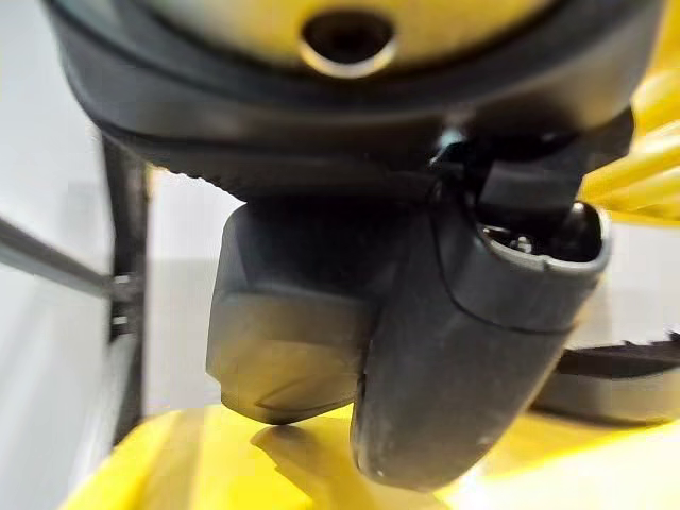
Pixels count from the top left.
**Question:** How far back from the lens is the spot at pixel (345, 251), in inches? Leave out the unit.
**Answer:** 3.3

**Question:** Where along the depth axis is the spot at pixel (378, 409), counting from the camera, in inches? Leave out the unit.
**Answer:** 3.2

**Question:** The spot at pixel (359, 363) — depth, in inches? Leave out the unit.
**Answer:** 3.8

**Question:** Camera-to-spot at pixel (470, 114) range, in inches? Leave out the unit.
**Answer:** 2.0

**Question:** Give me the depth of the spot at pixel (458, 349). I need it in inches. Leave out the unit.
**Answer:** 2.5

